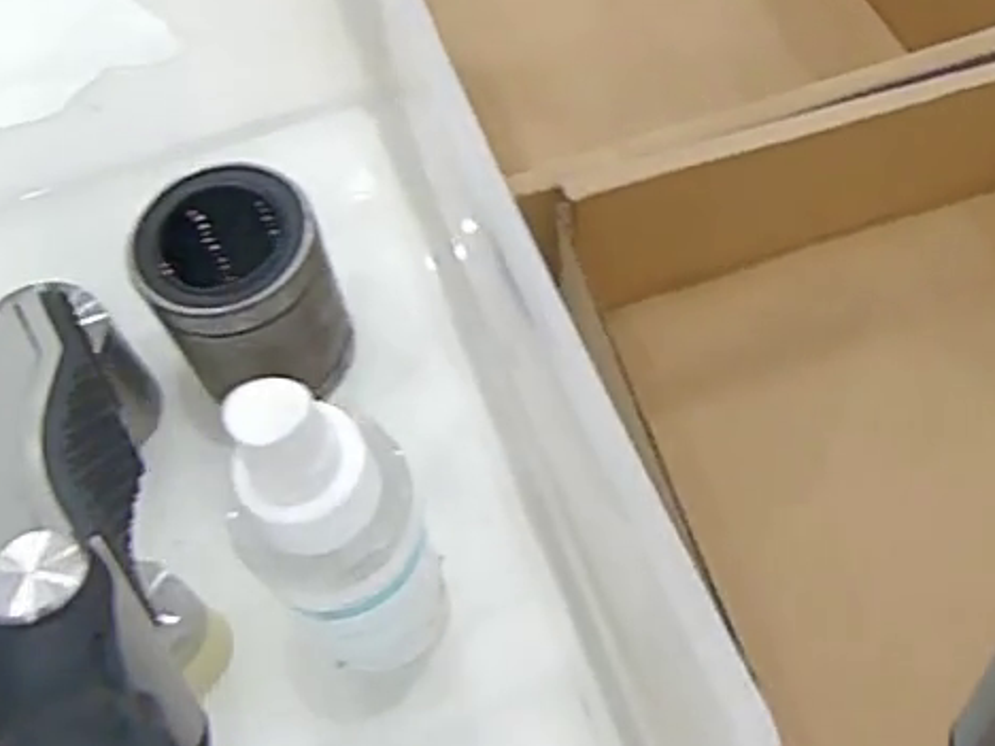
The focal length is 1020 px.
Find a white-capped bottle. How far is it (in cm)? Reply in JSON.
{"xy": [330, 528], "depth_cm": 20.6}
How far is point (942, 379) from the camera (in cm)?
34.6
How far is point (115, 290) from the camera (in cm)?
35.2
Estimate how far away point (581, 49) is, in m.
0.420
